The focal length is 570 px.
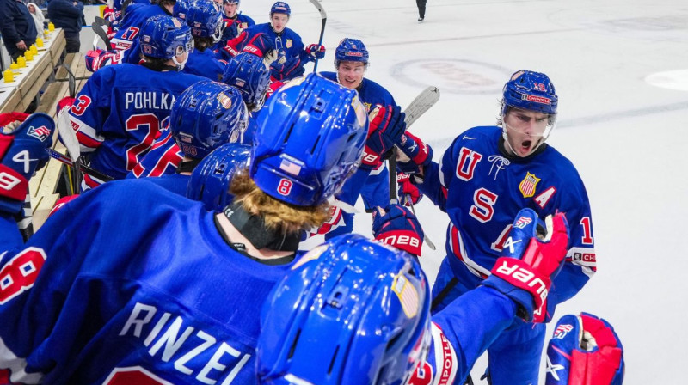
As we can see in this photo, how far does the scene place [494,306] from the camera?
1.20m

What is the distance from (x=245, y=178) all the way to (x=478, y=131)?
1.51 m

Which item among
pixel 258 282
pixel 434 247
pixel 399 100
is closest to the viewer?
pixel 258 282

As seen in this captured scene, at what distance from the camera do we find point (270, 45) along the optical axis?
18.1 feet

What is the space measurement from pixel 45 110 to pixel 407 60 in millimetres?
4559

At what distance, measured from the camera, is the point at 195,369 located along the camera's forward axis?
953 mm

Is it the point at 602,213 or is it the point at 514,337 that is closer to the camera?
the point at 514,337

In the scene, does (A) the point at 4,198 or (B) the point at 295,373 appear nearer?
(B) the point at 295,373

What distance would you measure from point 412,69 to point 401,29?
271cm

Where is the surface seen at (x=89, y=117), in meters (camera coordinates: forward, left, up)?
(2.79, 1.24, 0.37)

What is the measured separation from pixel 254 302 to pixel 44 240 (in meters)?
0.40

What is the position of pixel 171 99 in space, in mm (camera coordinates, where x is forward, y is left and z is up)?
(2824, 851, 460)

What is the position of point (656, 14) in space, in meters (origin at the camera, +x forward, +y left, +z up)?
(11.62, -6.35, 3.62)

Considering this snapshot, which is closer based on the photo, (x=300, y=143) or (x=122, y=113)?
(x=300, y=143)

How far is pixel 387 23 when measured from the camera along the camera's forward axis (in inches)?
408

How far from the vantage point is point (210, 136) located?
207 cm

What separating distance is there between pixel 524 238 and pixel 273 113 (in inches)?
25.7

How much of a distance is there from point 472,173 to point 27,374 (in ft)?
5.78

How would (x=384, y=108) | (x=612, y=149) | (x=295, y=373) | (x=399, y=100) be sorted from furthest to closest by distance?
(x=399, y=100)
(x=612, y=149)
(x=384, y=108)
(x=295, y=373)

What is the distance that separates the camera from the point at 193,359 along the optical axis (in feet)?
3.12

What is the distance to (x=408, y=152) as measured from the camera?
254 centimetres

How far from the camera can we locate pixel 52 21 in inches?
336

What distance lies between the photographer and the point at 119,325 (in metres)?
0.97
